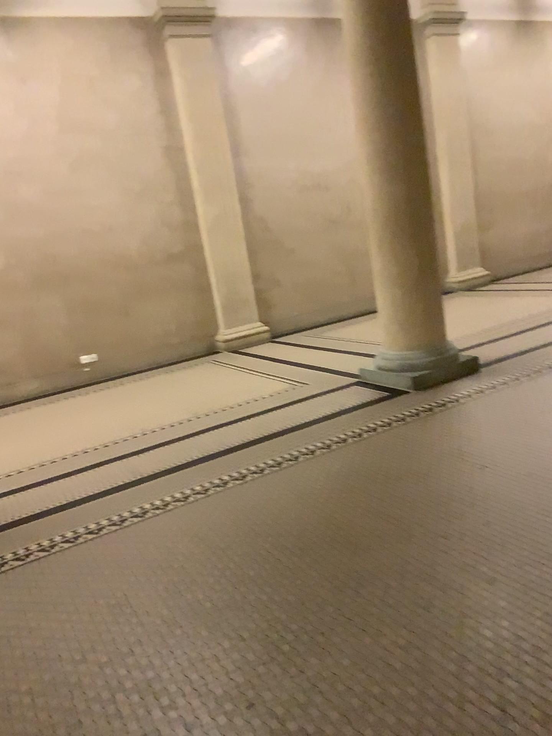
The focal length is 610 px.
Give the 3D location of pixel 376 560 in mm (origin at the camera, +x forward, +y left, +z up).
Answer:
(2535, -423, -832)

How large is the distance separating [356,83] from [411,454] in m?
2.90

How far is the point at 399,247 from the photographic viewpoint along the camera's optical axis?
4.88 m

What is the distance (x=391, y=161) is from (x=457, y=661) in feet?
12.4

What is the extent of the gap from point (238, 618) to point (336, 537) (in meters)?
0.65

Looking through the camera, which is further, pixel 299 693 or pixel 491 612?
pixel 491 612

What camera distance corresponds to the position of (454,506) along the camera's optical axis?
2.88m

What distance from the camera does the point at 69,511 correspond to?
3555mm

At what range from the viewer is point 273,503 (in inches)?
127

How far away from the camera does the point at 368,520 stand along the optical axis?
2879mm

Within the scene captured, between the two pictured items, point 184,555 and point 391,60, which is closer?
point 184,555

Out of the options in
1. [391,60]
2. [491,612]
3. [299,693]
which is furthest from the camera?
[391,60]

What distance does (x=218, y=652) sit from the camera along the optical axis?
6.99ft

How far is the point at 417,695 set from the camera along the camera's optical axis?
1795 mm

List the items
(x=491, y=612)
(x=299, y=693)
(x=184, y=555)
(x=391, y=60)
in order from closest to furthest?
(x=299, y=693) < (x=491, y=612) < (x=184, y=555) < (x=391, y=60)

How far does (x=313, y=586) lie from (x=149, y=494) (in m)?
1.49

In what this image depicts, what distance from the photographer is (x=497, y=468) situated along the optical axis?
10.5 ft

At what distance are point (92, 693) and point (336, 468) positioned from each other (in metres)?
1.86

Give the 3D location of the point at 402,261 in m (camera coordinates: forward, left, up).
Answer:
(4.90, -1.02, 0.79)

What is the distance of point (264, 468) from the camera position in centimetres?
374

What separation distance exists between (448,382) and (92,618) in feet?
10.7

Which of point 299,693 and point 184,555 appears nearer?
point 299,693

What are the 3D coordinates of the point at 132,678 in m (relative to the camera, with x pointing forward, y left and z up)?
(2.07, 0.48, -1.08)
